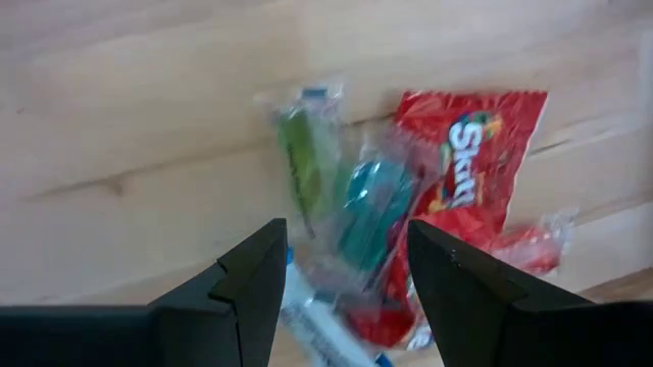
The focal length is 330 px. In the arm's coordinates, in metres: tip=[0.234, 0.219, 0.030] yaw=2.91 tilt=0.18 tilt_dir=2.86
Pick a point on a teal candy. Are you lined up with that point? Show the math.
Teal candy: at (380, 190)
Going straight down, the gripper lands at: (341, 207)
Gap right in the picture ≈ 0.015 m
Gap up in the picture ≈ 0.008 m
Picture right, in the arm's axes = (cos(yaw), sin(yaw)) = (cos(2.91), sin(2.91)) = (-0.973, 0.230)
Picture up, in the arm's axes = (-sin(yaw), cos(yaw)) = (-0.230, -0.973)
Move = gap right × picture right + gap up × picture up = 0.015 × (-0.973, 0.230) + 0.008 × (-0.230, -0.973) = (-0.016, -0.004) m
Goal = tip + move = (0.234, 0.219) + (-0.016, -0.004) = (0.218, 0.215) m
Distance to move = √((-0.016)² + (-0.004)²) = 0.016 m
Lined up (within 0.02 m)? 0.016 < 0.02, so yes
